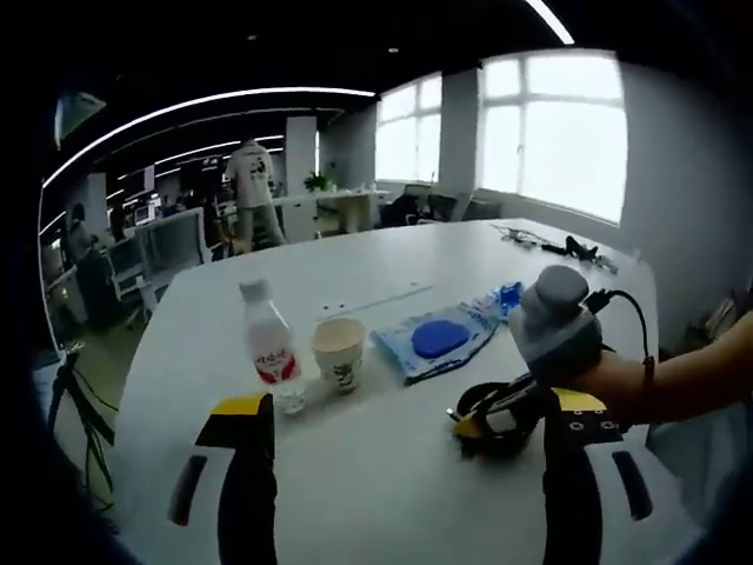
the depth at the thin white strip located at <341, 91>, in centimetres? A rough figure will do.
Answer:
302 centimetres or so.
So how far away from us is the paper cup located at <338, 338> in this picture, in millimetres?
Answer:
It's about 304 millimetres away.
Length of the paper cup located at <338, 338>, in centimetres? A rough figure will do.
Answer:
Somewhere around 9 centimetres.
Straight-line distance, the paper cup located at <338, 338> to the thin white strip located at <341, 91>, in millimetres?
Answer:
4380 millimetres
